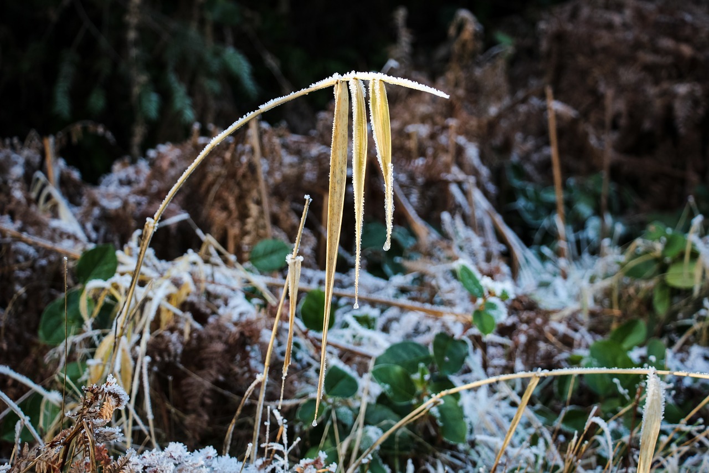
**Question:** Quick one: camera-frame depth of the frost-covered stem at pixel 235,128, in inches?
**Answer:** Relative to the camera, the frost-covered stem at pixel 235,128 sits at a depth of 21.4 inches.

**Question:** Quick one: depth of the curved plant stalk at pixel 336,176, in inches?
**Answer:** Relative to the camera, the curved plant stalk at pixel 336,176 sits at a depth of 20.3 inches.

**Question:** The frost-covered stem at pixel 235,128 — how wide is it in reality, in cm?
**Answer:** The estimated width of the frost-covered stem at pixel 235,128 is 0.4 centimetres.

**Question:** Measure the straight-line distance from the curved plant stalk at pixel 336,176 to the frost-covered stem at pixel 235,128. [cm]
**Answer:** Measured in 3D, the distance from the curved plant stalk at pixel 336,176 to the frost-covered stem at pixel 235,128 is 8.5 centimetres.

